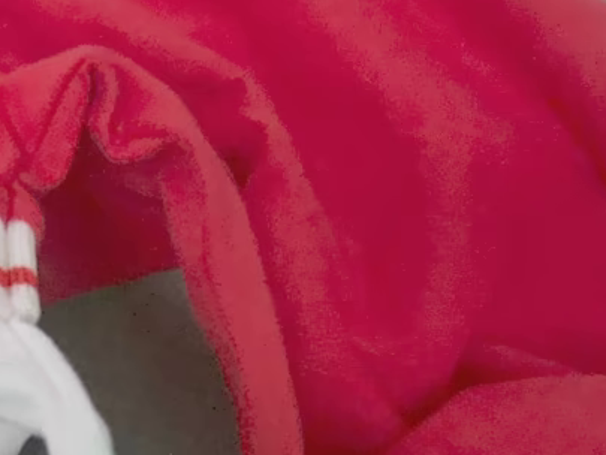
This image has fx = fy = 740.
- the spot at [112, 328] camera range (centimetres): 18.4
- depth of the spot at [590, 324] (centimetres): 18.5
- more distant: the spot at [298, 18] or the spot at [189, 190]: spot at [298, 18]
- spatial distance the spot at [519, 23] to the spot at [590, 324] (centimetres): 6.6
- depth to the spot at [475, 213] (centimetres): 18.0
- distance camera to the spot at [355, 280] (centimetres): 17.5
- the spot at [519, 23] z distance from camera (centimetres): 18.1
